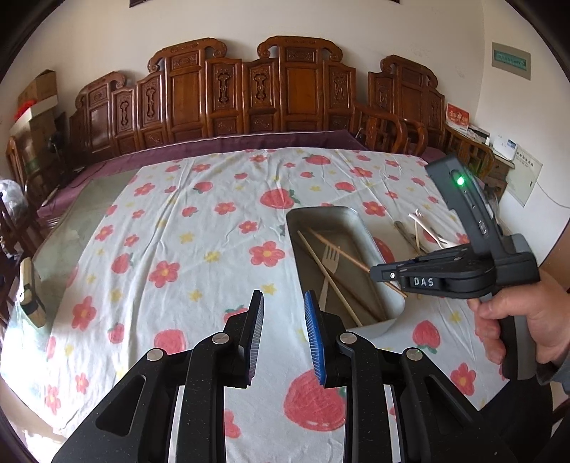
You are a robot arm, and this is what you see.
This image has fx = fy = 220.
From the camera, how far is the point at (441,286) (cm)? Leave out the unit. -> 13.3
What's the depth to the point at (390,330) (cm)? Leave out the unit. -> 25.5
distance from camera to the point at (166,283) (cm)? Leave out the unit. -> 30.2
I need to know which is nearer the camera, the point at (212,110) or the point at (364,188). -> point at (364,188)
